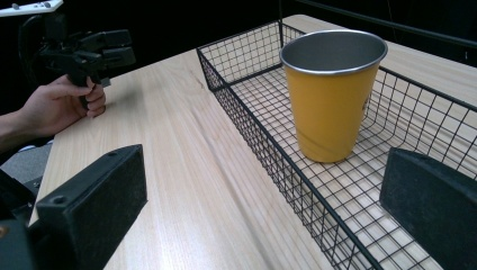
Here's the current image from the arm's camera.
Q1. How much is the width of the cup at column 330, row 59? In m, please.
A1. 0.071 metres.

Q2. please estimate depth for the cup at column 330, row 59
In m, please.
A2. 0.252 metres.

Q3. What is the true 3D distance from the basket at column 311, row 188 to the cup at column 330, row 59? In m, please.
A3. 0.159 metres.

